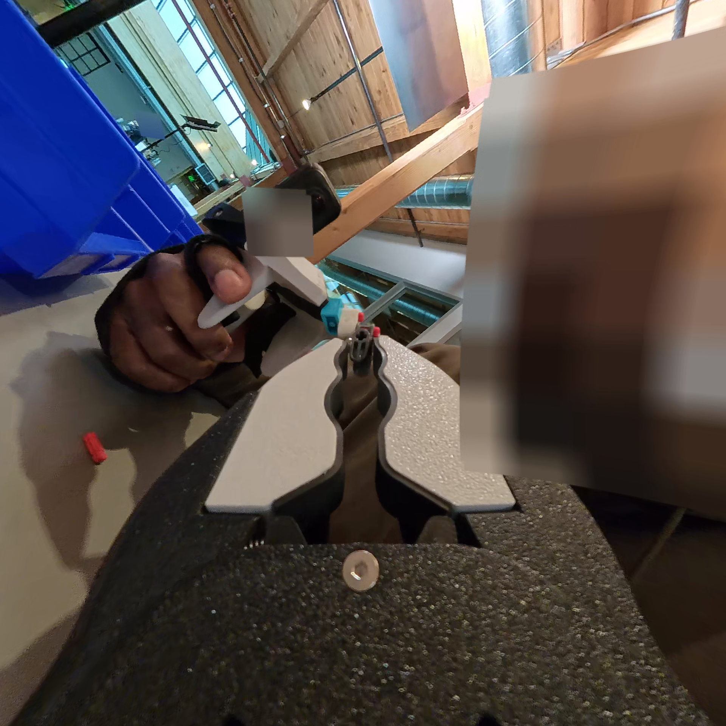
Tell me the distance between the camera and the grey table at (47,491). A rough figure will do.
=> About 0.1m.
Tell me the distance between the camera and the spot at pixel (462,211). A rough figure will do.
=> About 3.3m.
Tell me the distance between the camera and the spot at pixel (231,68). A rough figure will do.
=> About 4.5m.
